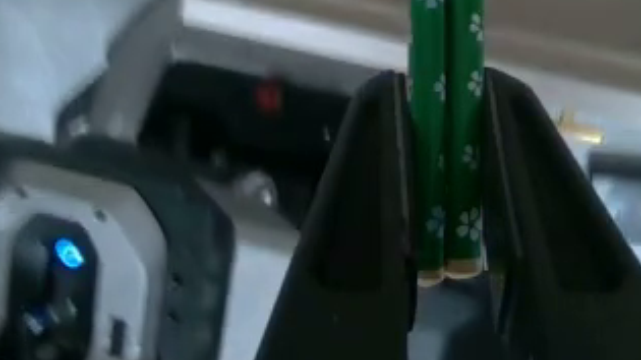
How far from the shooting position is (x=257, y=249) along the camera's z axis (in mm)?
399

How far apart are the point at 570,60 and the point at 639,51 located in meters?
0.165

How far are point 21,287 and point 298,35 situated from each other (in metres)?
0.246

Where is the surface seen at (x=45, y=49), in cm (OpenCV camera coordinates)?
(-43.2, -20.9, 108.4)

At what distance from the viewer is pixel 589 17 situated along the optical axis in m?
0.500

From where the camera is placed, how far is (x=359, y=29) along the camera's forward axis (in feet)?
1.244

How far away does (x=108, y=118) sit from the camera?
770 mm

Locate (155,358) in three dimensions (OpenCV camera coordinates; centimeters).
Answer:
(-10.4, 11.3, 45.4)

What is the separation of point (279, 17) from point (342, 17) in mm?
39

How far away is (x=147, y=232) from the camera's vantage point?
1.421ft

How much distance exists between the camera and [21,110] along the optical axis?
3.715ft

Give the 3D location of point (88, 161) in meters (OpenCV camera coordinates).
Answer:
(-0.151, -0.013, 0.456)

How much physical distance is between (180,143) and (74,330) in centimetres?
33.3

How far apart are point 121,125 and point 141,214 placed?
1.177ft

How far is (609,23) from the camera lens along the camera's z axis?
496 millimetres

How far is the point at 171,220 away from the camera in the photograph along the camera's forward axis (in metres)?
0.435

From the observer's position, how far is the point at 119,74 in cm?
77.3
